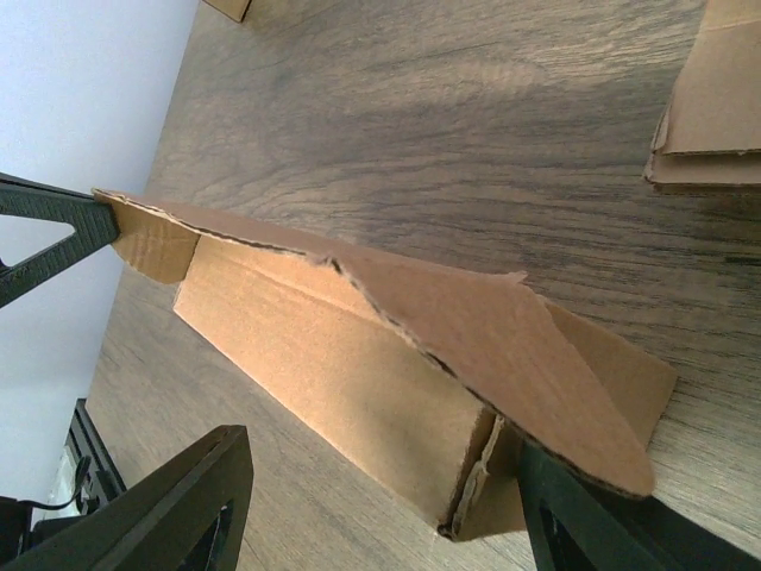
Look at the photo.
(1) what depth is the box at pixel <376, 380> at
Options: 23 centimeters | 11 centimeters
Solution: 11 centimeters
